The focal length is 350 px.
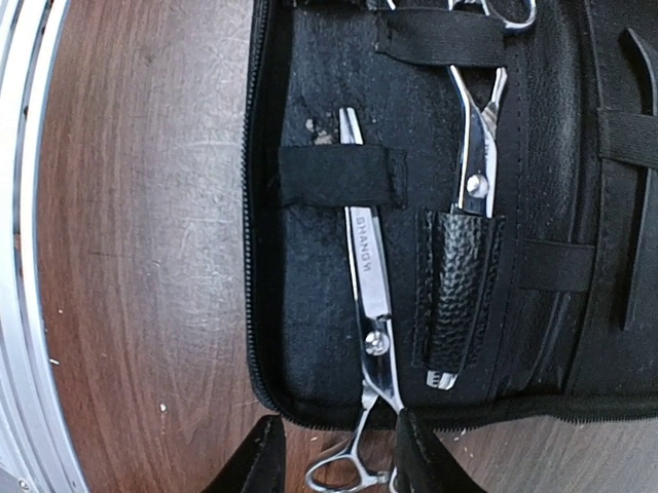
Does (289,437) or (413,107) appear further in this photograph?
(289,437)

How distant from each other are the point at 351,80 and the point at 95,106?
0.339 ft

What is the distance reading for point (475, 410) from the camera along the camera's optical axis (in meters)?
0.114

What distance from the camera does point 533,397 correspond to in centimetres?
11.3

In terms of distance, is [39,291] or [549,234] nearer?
[549,234]

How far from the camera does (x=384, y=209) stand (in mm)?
103

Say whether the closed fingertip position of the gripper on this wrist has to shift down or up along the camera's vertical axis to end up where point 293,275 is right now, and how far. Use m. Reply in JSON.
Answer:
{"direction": "up", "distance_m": 0.045}

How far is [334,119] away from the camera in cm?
9.9

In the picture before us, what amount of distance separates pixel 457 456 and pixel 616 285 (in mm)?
98

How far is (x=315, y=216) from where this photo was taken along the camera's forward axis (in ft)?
0.345

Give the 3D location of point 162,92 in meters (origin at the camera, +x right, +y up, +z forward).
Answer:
(-0.063, 0.056, 0.109)

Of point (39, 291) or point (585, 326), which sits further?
point (39, 291)

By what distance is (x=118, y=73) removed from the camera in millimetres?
108

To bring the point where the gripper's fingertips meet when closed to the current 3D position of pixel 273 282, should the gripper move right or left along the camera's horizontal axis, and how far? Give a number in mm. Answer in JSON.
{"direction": "left", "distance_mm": 21}

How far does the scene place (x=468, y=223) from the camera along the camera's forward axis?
9.9 cm

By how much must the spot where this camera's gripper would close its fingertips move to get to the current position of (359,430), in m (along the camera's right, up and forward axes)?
(0.008, -0.014, 0.024)

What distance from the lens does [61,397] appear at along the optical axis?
0.450 feet

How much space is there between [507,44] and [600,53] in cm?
3.9

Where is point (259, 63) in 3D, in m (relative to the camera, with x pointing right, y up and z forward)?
(-0.023, 0.056, 0.095)

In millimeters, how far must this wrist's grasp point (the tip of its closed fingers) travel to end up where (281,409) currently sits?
29

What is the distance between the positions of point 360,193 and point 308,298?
0.124ft

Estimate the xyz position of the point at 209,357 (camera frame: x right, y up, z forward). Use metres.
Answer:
(-0.049, -0.044, 0.125)

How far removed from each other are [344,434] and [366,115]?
120mm

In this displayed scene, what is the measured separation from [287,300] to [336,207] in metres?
0.034

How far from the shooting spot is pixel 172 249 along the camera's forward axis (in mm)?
119
